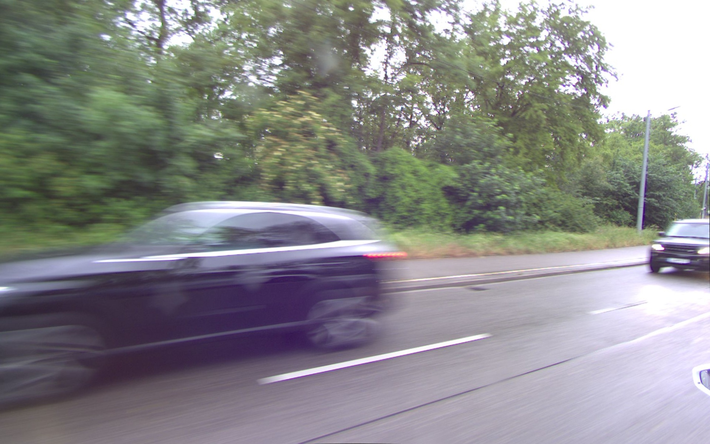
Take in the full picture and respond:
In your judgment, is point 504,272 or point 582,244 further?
point 582,244

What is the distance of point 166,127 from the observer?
36.0ft

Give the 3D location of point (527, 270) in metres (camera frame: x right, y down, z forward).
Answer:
(5.13, 1.32, 11.01)

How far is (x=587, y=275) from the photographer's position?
10814mm

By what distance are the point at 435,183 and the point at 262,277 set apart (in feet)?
46.0

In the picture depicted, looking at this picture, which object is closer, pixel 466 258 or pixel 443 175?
pixel 466 258

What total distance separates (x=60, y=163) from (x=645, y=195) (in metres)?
37.7

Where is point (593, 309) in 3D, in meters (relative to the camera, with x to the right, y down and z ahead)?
(4.25, 1.46, 6.55)

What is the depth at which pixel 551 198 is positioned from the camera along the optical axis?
21.3 metres

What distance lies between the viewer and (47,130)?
10.6 meters

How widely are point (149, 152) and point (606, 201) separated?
3380 cm

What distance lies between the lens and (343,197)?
14148mm

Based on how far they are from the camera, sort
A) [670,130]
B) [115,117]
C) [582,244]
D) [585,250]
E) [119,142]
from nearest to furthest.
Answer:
[115,117]
[119,142]
[585,250]
[582,244]
[670,130]

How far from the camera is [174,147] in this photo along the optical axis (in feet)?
37.0

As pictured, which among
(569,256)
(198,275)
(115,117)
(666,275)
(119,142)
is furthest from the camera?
(569,256)

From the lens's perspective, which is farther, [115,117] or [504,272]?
[504,272]

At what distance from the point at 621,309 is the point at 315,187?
1036cm

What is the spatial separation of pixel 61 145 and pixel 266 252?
8.75 meters

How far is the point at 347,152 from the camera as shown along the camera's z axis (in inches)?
617

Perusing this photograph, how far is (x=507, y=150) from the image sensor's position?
21630 millimetres

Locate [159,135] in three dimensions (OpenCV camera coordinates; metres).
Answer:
(-5.60, -2.42, 10.27)

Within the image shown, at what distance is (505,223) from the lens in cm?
1619

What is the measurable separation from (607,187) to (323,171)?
29.0 metres
